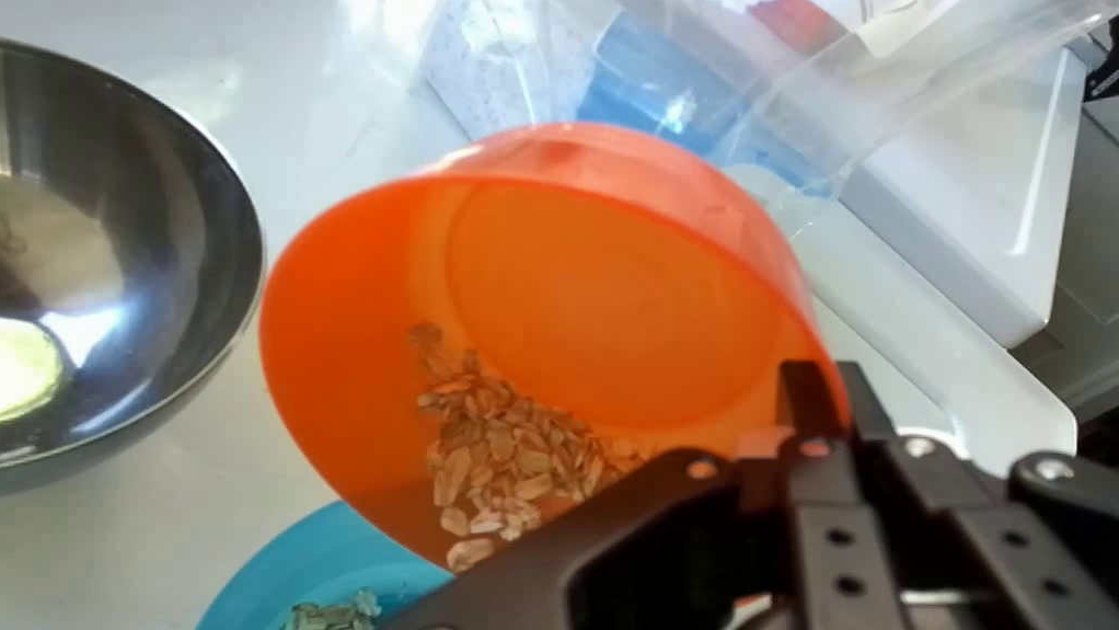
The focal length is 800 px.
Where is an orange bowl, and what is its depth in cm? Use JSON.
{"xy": [534, 321], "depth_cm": 19.5}
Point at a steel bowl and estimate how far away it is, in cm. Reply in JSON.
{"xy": [111, 228], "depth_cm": 22.5}
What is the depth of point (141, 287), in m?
0.226
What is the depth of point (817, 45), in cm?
28.0
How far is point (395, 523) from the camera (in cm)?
17.8
